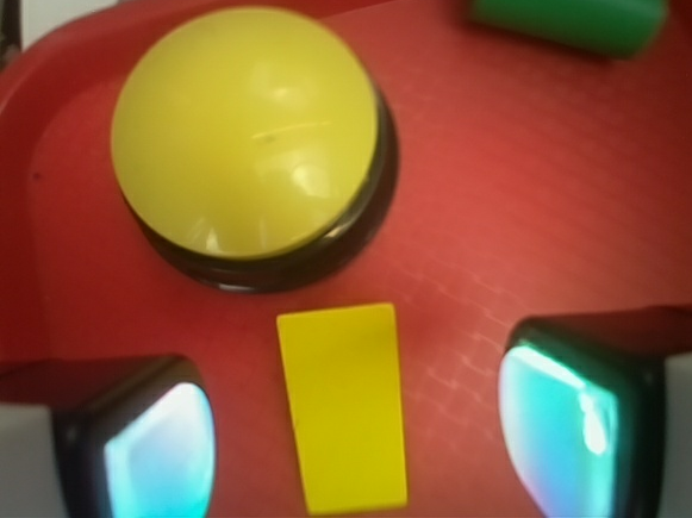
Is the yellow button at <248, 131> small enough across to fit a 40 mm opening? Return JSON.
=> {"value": false}
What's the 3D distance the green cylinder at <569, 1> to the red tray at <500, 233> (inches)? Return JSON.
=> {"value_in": 3.1}
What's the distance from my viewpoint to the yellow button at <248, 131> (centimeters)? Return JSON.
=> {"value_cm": 9.8}
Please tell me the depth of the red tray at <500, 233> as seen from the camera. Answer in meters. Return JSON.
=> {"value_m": 0.130}
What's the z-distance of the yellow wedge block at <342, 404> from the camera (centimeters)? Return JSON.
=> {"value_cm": 10.3}
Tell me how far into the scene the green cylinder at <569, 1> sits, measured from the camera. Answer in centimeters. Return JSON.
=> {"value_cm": 12.0}
